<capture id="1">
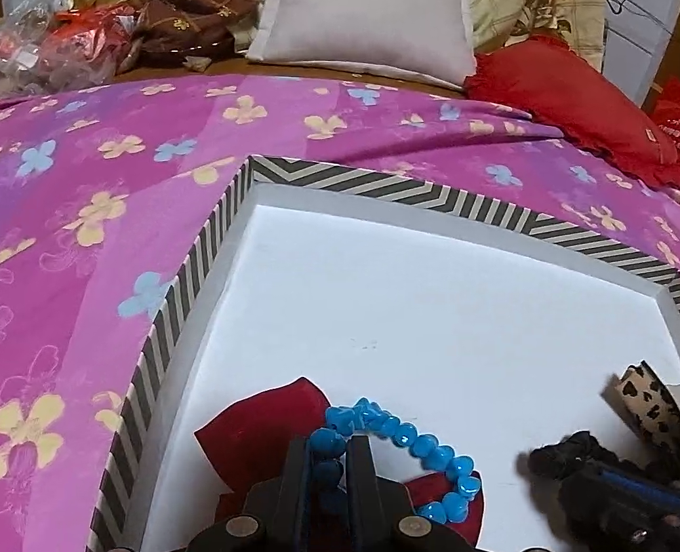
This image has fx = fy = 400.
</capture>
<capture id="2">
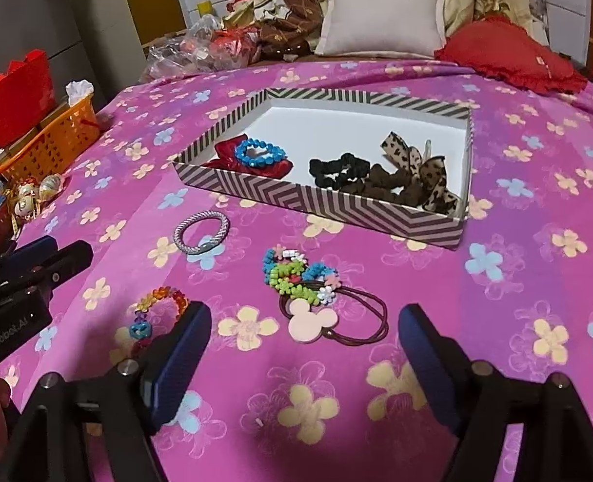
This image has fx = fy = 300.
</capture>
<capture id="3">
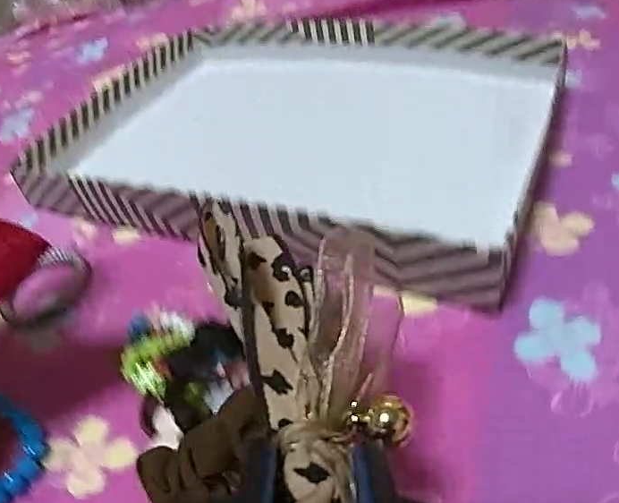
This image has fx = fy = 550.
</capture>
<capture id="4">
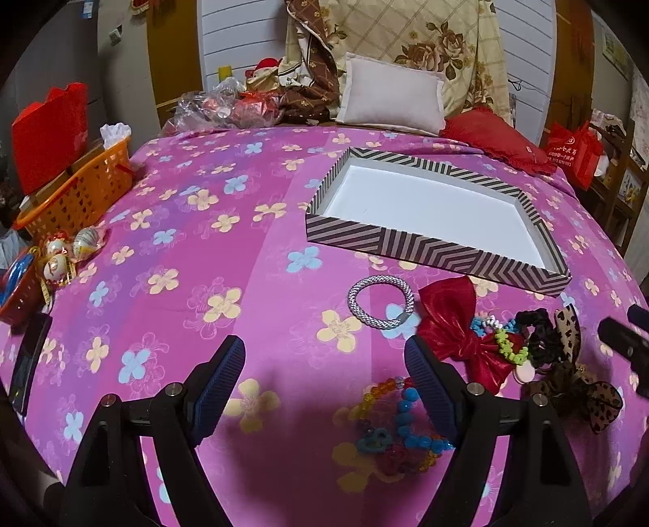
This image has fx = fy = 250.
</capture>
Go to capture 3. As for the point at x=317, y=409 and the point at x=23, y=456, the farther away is the point at x=23, y=456.
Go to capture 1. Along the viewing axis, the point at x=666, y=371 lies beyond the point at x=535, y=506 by 0.069 meters.
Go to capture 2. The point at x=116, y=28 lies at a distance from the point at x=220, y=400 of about 1.885 meters.
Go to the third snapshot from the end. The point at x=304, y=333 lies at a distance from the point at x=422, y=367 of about 0.120 meters.
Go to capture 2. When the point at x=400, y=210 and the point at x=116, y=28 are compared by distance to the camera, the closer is the point at x=400, y=210.
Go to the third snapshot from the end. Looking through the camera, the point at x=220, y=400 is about 0.181 meters away.
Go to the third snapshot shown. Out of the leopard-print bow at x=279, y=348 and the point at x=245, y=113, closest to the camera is the leopard-print bow at x=279, y=348.
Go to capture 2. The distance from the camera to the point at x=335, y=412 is 0.165 meters.
